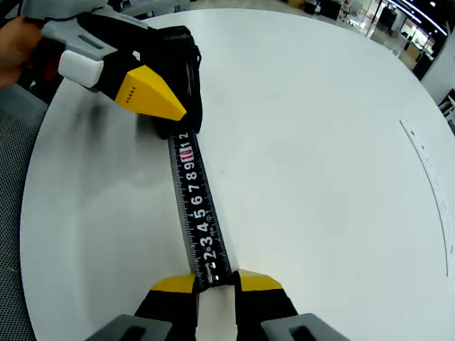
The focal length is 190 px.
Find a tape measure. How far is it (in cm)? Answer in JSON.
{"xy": [199, 222], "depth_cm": 12.7}
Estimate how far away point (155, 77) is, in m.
0.114
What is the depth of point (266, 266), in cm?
12.8
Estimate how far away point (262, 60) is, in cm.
22.7
